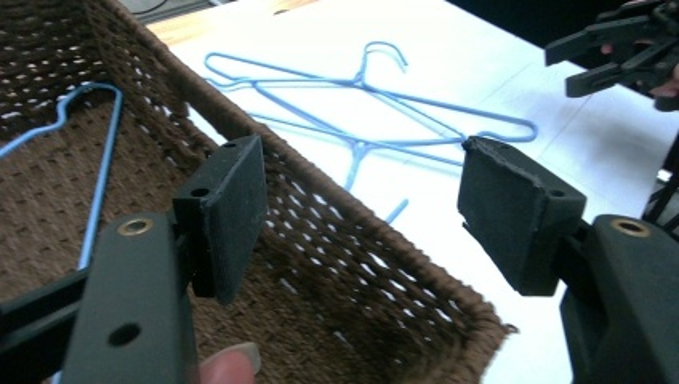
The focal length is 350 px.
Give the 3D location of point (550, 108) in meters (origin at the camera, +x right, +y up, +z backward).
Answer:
(0.269, 0.108, -0.441)

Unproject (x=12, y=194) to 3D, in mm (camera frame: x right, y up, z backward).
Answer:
(-245, -2, -259)

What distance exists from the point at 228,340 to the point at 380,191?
173 mm

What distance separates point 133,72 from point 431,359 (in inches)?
11.30

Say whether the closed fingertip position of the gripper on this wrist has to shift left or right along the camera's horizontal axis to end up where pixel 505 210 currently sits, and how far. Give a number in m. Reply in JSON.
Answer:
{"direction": "right", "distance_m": 0.039}

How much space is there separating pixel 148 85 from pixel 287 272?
0.176 m

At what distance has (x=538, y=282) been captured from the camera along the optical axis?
86 mm

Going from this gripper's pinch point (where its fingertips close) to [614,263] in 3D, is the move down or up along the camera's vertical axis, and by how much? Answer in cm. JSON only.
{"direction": "down", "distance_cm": 1.8}

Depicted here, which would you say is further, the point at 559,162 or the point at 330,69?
the point at 330,69

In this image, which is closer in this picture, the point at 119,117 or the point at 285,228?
the point at 285,228

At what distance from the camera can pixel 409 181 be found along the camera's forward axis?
32.9 cm

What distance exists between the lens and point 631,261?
6.2 centimetres

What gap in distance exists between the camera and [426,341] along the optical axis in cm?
16.1

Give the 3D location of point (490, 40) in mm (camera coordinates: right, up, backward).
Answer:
(234, 234, -534)

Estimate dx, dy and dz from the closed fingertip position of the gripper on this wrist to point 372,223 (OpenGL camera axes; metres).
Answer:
(0.010, -0.018, -0.045)

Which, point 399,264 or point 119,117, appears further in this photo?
point 119,117

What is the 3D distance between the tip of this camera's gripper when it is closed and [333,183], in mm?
57

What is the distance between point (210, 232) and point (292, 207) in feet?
0.381

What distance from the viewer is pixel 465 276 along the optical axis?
27.5 cm

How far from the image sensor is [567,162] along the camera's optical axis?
1.244 ft

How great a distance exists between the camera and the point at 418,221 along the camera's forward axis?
0.988 feet

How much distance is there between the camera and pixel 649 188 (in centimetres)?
37.0

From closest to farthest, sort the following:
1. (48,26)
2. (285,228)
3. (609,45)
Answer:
(285,228) → (48,26) → (609,45)

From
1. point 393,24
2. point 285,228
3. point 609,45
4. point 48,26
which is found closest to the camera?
point 285,228

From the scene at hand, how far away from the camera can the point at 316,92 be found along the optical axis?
0.393 metres

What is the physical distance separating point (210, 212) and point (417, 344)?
0.433 feet

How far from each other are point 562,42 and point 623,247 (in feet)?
1.316
